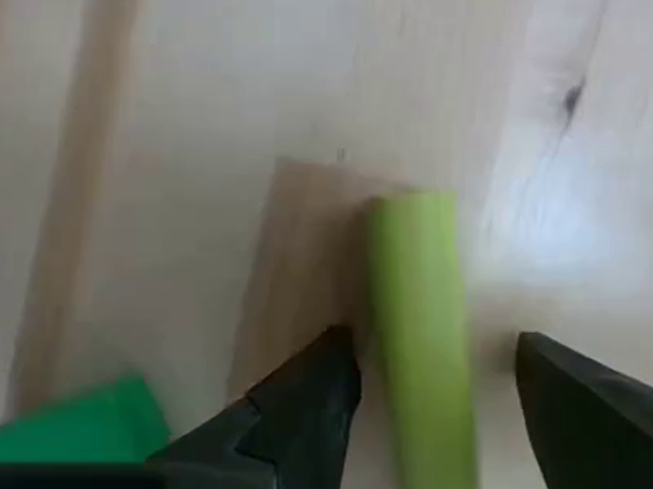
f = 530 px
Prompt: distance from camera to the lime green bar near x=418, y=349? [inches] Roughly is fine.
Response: About 4 inches.

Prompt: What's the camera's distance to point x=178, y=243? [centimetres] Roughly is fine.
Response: About 11 centimetres.

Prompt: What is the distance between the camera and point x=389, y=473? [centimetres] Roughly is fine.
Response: About 11 centimetres.

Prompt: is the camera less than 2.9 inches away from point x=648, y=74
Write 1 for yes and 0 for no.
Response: 0

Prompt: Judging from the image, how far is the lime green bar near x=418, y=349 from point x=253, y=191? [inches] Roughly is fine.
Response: About 2 inches.

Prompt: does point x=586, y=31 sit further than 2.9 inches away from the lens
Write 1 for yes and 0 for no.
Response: 1

